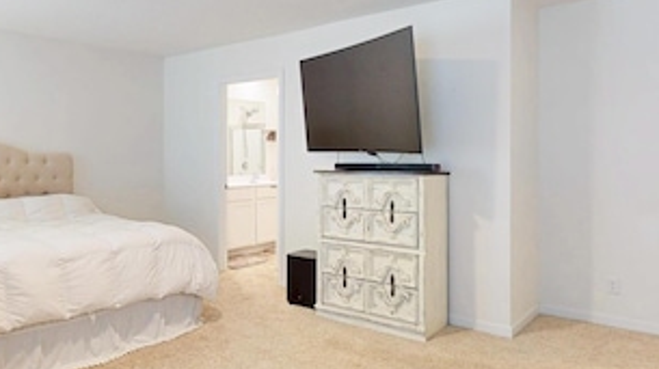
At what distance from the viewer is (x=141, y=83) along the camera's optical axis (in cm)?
595

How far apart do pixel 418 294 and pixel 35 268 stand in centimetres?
229

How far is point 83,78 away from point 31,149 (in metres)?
0.86

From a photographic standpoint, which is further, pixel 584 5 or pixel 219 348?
pixel 584 5

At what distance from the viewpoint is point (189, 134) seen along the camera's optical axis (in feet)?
19.7

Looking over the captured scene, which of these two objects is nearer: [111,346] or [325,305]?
[111,346]

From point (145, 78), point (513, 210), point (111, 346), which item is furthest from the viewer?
point (145, 78)

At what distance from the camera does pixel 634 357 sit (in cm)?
374

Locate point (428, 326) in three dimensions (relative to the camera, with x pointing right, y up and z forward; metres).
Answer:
(0.59, -0.89, 3.97)

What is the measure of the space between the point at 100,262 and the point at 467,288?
2.39 metres

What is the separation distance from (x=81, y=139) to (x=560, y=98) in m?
4.05

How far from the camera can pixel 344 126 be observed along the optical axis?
432 cm

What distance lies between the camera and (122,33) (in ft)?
16.1

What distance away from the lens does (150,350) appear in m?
3.50

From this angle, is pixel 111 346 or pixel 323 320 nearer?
pixel 111 346

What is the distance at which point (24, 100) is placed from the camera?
194 inches

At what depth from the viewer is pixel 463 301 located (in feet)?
13.9

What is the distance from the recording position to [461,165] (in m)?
4.20

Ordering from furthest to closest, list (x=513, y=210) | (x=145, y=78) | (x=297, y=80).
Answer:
(x=145, y=78) > (x=297, y=80) > (x=513, y=210)

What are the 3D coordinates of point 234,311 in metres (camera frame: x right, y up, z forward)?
(-0.72, -0.93, 4.42)

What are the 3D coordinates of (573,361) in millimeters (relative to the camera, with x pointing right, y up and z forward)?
(1323, -976, 3631)

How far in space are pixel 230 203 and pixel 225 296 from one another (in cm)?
169

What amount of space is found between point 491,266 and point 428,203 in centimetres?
58
